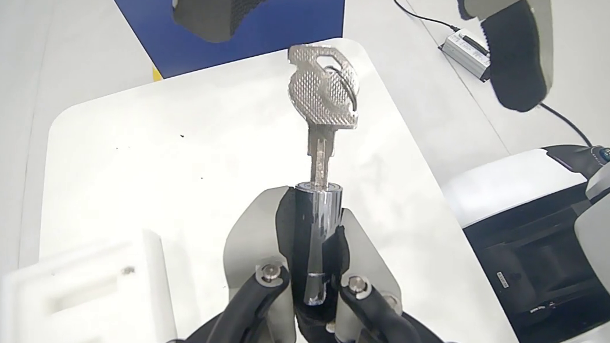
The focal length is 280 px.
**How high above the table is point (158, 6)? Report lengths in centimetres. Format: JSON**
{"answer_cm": 8.7}

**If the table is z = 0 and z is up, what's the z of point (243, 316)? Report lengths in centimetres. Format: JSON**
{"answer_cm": 29.1}

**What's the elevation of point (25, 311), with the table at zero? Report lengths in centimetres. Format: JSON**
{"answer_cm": 3.4}

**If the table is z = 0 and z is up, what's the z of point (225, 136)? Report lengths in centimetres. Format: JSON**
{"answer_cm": 0.0}

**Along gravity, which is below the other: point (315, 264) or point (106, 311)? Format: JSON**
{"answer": "point (106, 311)"}

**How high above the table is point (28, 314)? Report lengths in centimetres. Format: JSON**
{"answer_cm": 3.3}

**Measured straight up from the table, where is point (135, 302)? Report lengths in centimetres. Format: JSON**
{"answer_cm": 3.4}

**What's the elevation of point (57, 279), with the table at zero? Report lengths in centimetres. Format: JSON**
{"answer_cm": 3.2}

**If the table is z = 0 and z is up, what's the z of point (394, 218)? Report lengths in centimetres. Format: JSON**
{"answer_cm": 0.0}

